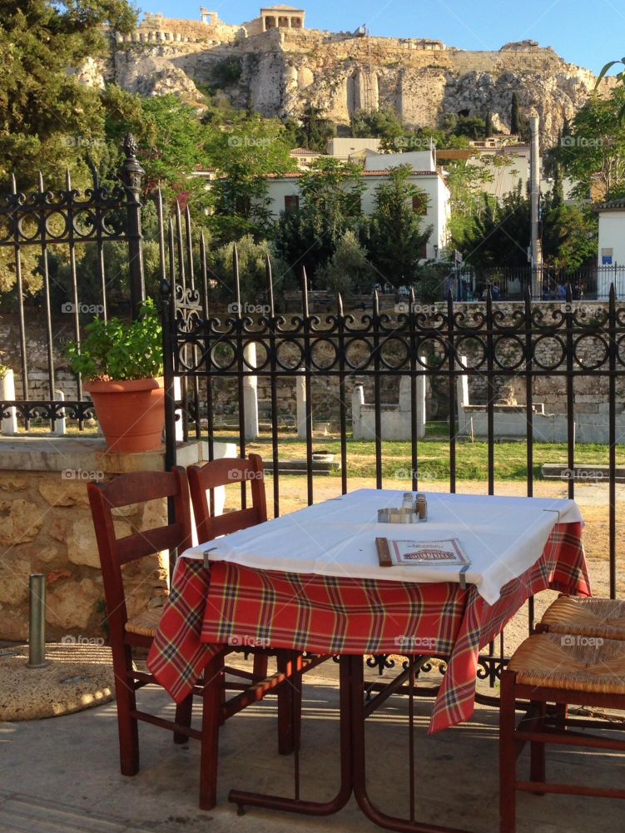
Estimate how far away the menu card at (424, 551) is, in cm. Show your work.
Edges: (391, 552), (464, 552)
Real size: about 21.2 cm
Size in pixels = 464 - 391 = 73 px
Focal length: about 890 px
Distance = focal length * real size / size in pixels = 890 * 21.2 / 73 = 258.5 cm
